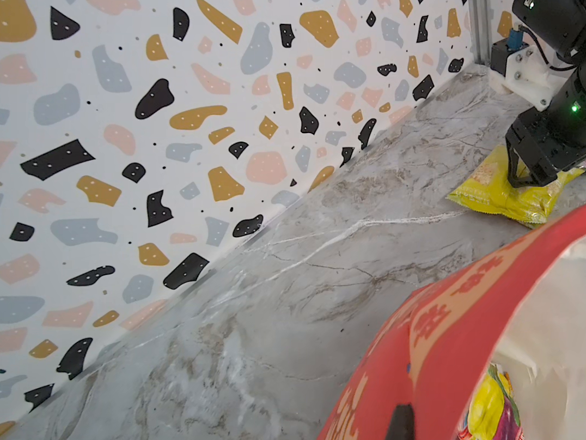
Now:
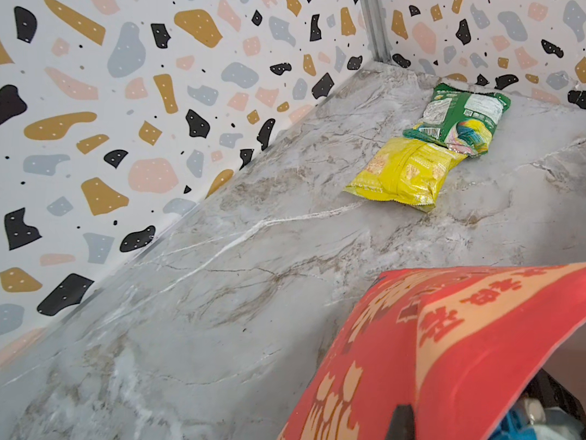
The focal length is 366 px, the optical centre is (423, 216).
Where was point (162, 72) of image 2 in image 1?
[284, 70]
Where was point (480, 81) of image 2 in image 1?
out of view
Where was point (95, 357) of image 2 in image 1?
[207, 335]
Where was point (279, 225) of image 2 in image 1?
[378, 226]
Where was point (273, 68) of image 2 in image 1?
[380, 69]
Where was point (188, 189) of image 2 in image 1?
[294, 182]
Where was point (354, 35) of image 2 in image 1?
[458, 37]
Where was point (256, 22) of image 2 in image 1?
[370, 23]
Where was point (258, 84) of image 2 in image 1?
[365, 84]
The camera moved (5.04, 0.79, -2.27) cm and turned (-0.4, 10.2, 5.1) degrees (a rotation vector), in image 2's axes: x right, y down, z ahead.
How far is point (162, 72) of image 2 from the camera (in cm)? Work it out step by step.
Same point in image 1: (284, 70)
Lens distortion: small, but non-square pixels can throw off triangulation
Depth by eye ~ 48.7 cm
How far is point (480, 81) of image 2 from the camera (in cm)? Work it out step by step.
Same point in image 1: out of view, so can't triangulate
Depth by eye ~ 73.9 cm
